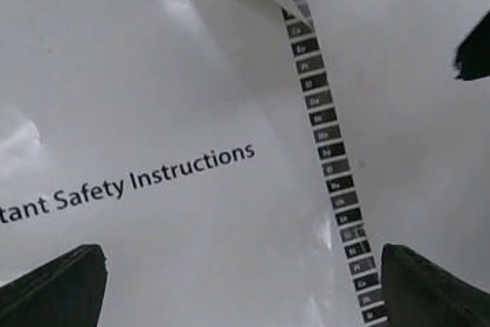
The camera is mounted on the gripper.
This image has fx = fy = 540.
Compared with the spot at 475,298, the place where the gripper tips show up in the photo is higher.
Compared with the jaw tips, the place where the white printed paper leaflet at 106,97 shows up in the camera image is higher.
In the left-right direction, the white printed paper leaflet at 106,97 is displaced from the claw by 6.2 centimetres left.
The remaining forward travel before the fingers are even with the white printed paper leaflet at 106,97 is 10.4 centimetres.
